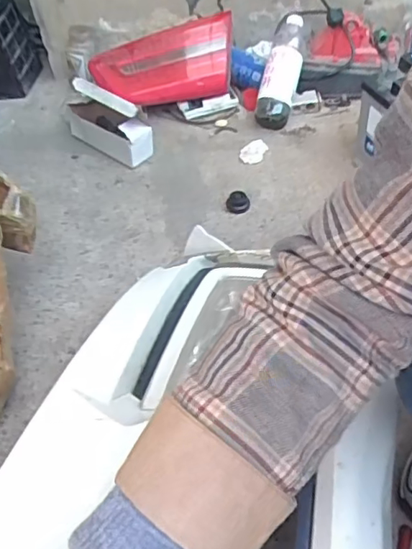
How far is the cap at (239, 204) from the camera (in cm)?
93.6
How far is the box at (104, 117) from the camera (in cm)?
98.0
